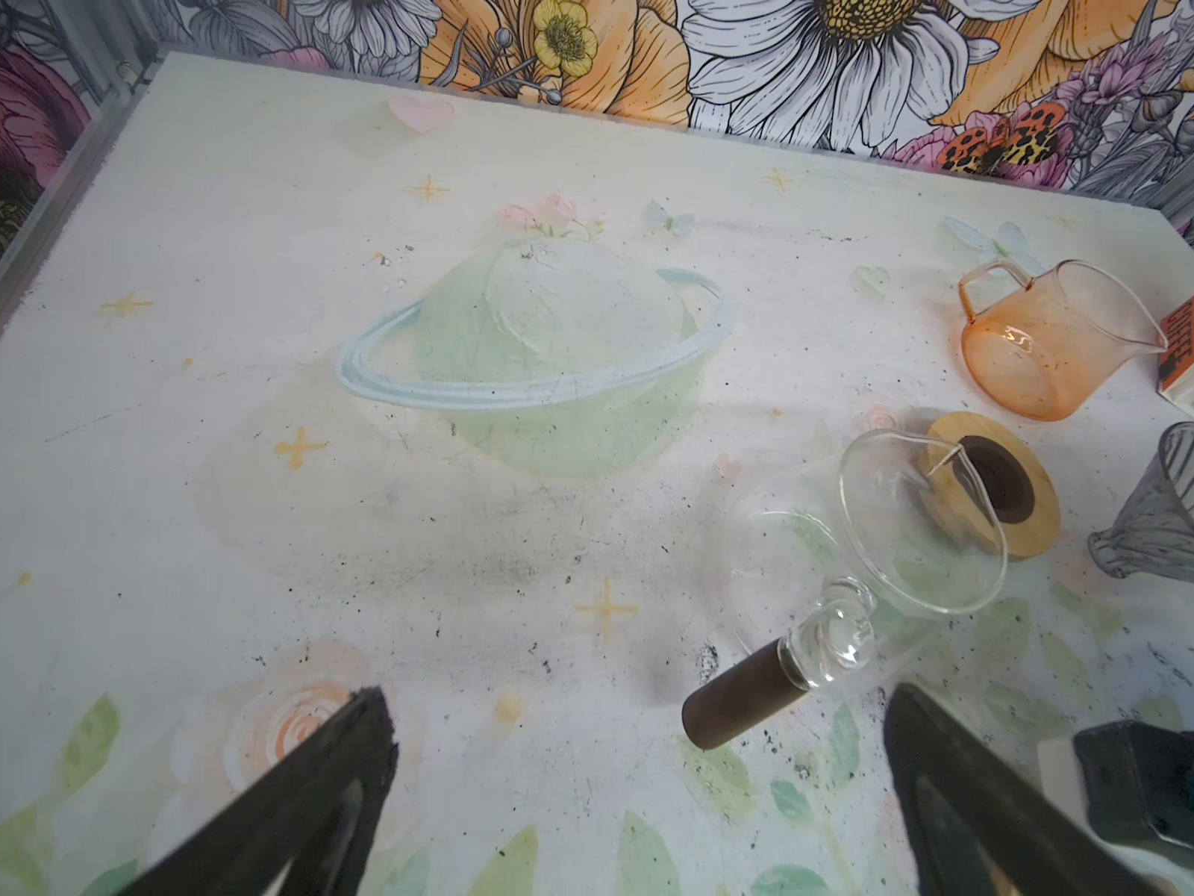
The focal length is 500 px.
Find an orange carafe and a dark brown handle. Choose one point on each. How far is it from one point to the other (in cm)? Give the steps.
Orange carafe: at (1044, 346), depth ≈ 40.7 cm
Dark brown handle: at (756, 688), depth ≈ 19.4 cm
Gap in the image plane ≈ 32.3 cm
Depth gap = 40.7 - 19.4 = 21.3 cm
Straight-line distance = sqrt(gap in the image plane^2 + depth gap^2) = sqrt(32.3^2 + 21.3^2) = 38.7 cm
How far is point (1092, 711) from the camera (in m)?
0.303
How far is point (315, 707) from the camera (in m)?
0.222
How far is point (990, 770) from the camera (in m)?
0.072
